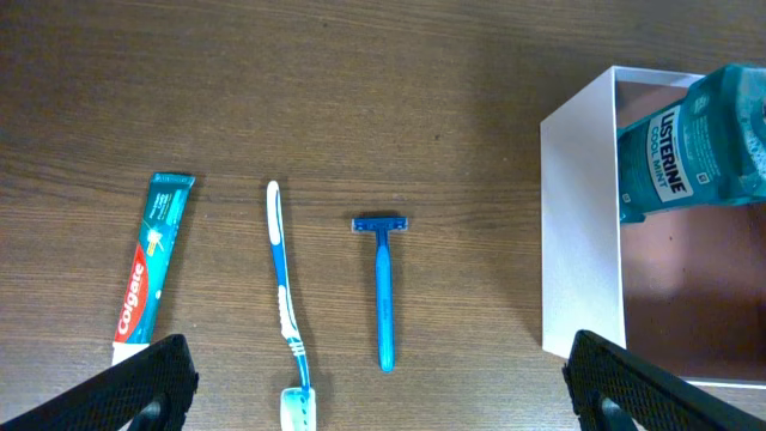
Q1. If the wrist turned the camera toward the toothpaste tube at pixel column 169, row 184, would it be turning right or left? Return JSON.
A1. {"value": "left"}

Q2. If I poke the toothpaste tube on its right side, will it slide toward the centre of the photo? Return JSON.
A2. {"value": "no"}

